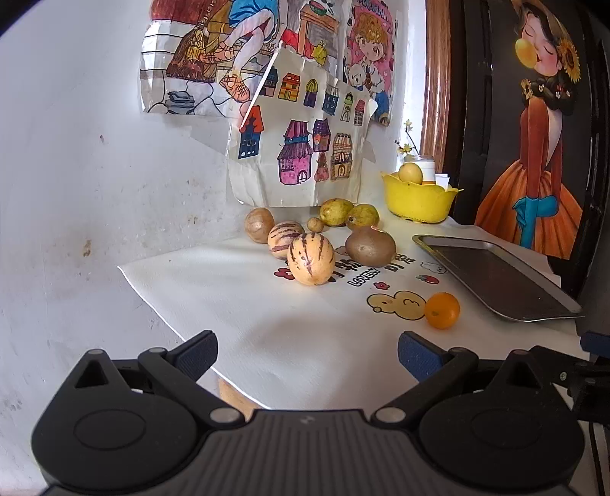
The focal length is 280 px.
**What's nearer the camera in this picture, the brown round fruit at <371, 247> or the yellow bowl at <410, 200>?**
The brown round fruit, by the look of it.

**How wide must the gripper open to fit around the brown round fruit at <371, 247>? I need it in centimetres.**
6.3 centimetres

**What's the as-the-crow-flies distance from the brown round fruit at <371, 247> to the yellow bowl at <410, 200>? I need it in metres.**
About 0.339 metres, straight-line.

